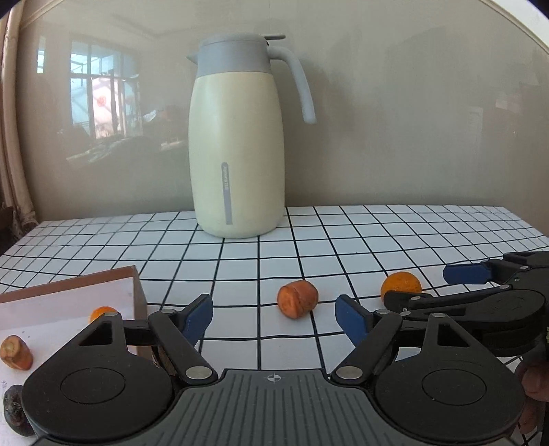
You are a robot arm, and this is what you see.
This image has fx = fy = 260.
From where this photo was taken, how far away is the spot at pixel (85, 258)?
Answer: Roughly 29.5 cm from the viewpoint.
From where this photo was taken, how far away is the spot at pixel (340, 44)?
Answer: Roughly 34.0 cm from the viewpoint.
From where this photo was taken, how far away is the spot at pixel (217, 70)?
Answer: Roughly 25.3 cm from the viewpoint.
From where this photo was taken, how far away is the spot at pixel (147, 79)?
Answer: Roughly 35.2 cm from the viewpoint.
